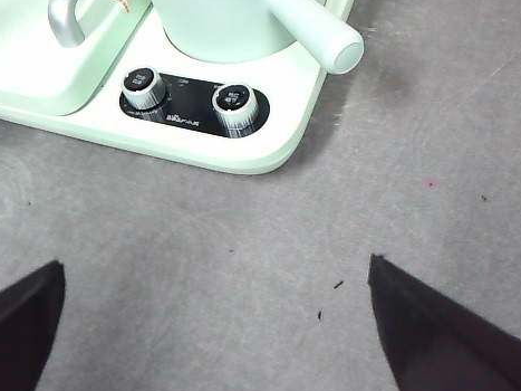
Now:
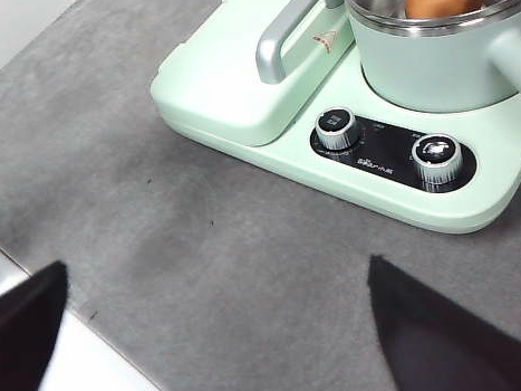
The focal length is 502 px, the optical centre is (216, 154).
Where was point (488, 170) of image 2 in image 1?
[279, 110]
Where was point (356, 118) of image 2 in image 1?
[160, 76]
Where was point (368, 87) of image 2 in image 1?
[170, 44]
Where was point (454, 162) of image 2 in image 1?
[250, 107]
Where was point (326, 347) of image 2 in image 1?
[156, 304]
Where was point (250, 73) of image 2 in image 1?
[48, 37]
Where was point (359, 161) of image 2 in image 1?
[168, 117]
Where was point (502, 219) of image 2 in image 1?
[298, 154]
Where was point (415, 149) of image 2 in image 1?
[215, 99]
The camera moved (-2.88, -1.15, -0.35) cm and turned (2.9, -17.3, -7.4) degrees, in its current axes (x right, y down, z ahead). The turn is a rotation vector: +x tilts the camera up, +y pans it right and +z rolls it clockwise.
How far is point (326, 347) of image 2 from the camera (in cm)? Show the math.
Match in image 1: (156, 304)
Lens distortion: small
With the camera's turn undone = (156, 304) rotated by (-2.9, 17.3, 7.4) degrees = (288, 334)
Disparity in x = 288 - 326 = -38 px
Pixels from centre = 288 - 216 = 72 px
Depth = (focal length · move right - pixels from centre · move ahead) / disparity = (502 · (-2.88) - 72 · (-0.35)) / (-38) = (-1445.76 - (-25.2)) / (-38) = -1420.56 / (-38) = 37.4 cm
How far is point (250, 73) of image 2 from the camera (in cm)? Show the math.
Match in image 1: (48, 37)
Lens distortion: small
With the camera's turn undone = (48, 37) rotated by (-2.9, 17.3, 7.4) degrees = (220, 59)
Disparity in x = 220 - 250 = -30 px
Pixels from centre = 220 - 216 = 4 px
Depth = (focal length · move right - pixels from centre · move ahead) / disparity = (502 · (-2.88) - 4 · (-0.35)) / (-30) = (-1445.76 - (-1.4)) / (-30) = -1444.36 / (-30) = 48.1 cm
